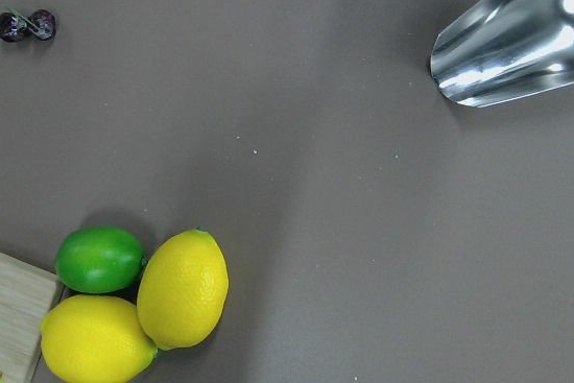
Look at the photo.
**Question:** Which image direction, right or left, takes a centred tool away from the lime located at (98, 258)?
**Answer:** Right

**Question:** Which way should the lime slide to get closer to the centre of the photo, left or right?
**Answer:** Right

